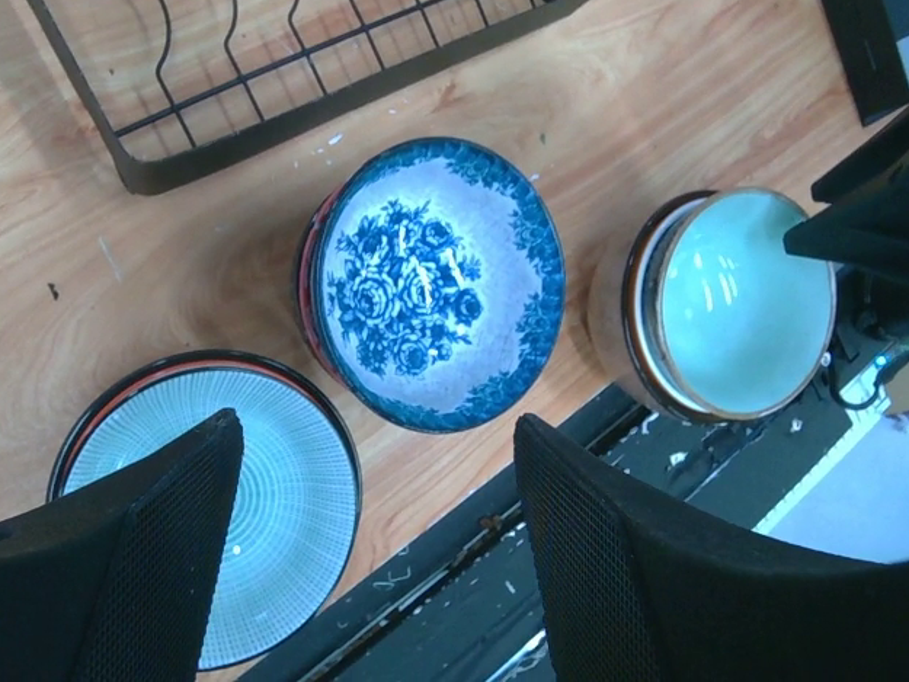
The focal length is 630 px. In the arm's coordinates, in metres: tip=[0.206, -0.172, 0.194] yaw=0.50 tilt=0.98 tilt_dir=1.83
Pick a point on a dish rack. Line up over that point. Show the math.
Dish rack: at (215, 67)
Going straight down, the gripper lands at: (290, 400)
Offset right in the image ≈ -0.029 m
Offset up in the image ≈ 0.166 m
Image right, in the arm's axes = (cos(yaw), sin(yaw)) = (cos(0.50), sin(0.50)) = (0.878, 0.479)
Image up, in the arm's axes = (-sin(yaw), cos(yaw)) = (-0.479, 0.878)
Move = offset right * image right + offset up * image up = -0.029 * (0.878, 0.479) + 0.166 * (-0.479, 0.878) = (-0.105, 0.132) m
Goal = tip + move = (0.206, -0.172) + (-0.105, 0.132) = (0.101, -0.040) m
Length of the move = sqrt((-0.105)^2 + 0.132^2) = 0.169 m
Already lined up (within 0.02 m)? 0.169 >= 0.02, so no
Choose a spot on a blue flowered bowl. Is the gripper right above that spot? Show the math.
Blue flowered bowl: at (438, 263)
Going straight down, the gripper lands at: (290, 400)
Offset right in the image ≈ 0.075 m
Offset up in the image ≈ 0.065 m
Image right, in the arm's axes = (cos(yaw), sin(yaw)) = (cos(0.50), sin(0.50)) = (0.878, 0.479)
Image up, in the arm's axes = (-sin(yaw), cos(yaw)) = (-0.479, 0.878)
Move = offset right * image right + offset up * image up = 0.075 * (0.878, 0.479) + 0.065 * (-0.479, 0.878) = (0.035, 0.093) m
Goal = tip + move = (0.206, -0.172) + (0.035, 0.093) = (0.241, -0.079) m
Length of the move = sqrt(0.035^2 + 0.093^2) = 0.099 m
Lined up (within 0.02 m)? 0.099 >= 0.02, so no
